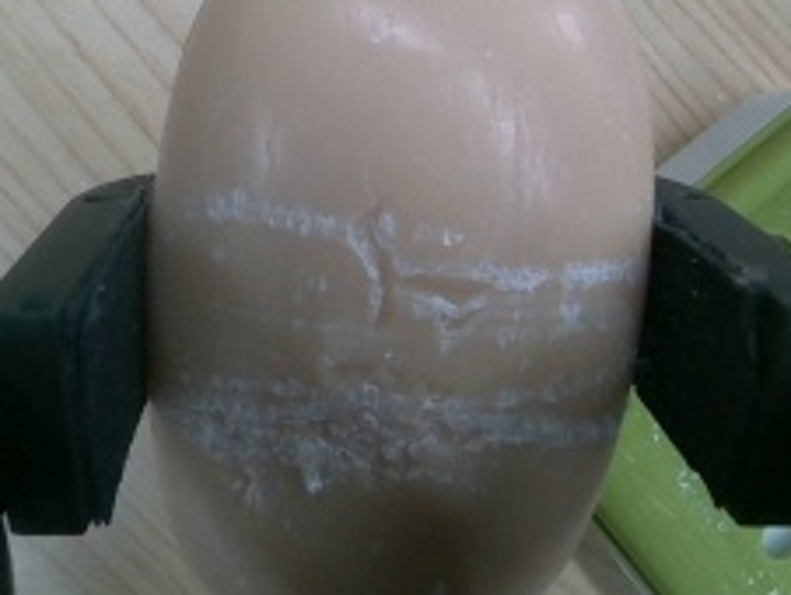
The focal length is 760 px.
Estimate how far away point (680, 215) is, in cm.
8.7
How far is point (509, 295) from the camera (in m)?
0.077
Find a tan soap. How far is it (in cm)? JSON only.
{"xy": [400, 201], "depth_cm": 7.5}
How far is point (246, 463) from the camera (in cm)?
8.3
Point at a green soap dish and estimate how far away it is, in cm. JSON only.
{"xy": [771, 162], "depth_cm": 12.9}
